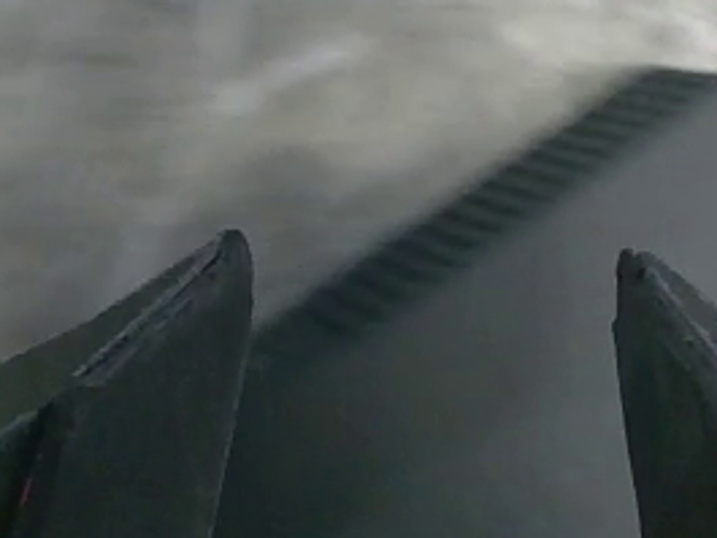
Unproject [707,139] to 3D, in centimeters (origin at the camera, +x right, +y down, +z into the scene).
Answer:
(6.4, -2.4, 18.9)

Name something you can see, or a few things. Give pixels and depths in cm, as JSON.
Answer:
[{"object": "switch", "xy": [531, 409], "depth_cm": 17.8}]

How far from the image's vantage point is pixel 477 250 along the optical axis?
17.2cm

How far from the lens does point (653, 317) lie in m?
0.119

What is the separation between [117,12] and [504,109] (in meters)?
0.072

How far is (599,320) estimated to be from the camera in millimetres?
182

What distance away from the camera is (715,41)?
0.702 feet

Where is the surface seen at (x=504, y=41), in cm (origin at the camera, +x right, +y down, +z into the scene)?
(2.7, -4.2, 19.0)

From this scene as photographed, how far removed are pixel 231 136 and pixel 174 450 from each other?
64 millimetres

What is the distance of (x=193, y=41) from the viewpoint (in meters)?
0.164

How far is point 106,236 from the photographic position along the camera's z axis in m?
0.165

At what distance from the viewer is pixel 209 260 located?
140mm

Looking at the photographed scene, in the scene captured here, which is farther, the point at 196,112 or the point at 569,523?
the point at 569,523

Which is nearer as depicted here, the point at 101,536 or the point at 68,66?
the point at 101,536

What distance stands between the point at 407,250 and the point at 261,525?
5.1cm

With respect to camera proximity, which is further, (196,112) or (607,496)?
(607,496)

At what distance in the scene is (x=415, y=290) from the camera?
0.168m

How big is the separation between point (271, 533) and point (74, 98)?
0.069 metres
